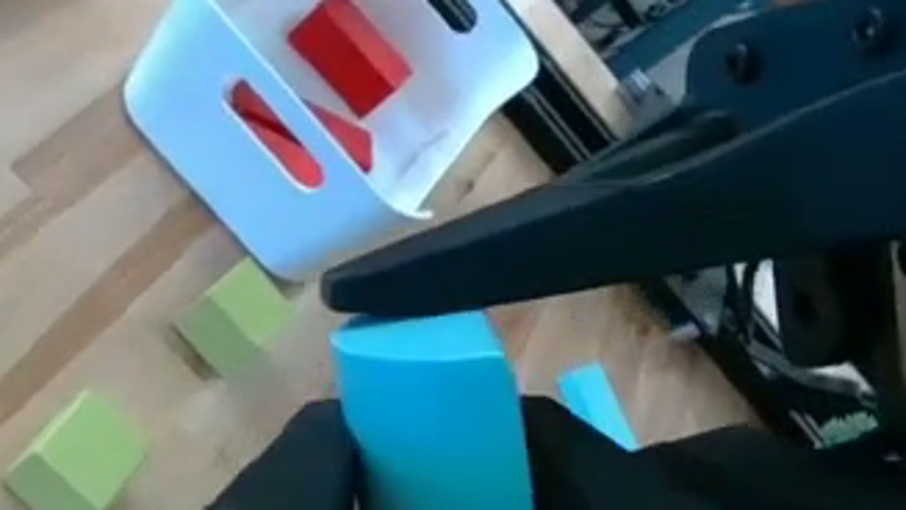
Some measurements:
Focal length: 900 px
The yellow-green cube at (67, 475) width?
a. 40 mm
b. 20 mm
a
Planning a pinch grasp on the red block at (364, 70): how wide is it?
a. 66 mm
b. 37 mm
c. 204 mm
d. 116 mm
b
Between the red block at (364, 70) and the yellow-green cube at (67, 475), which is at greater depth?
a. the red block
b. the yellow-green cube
a
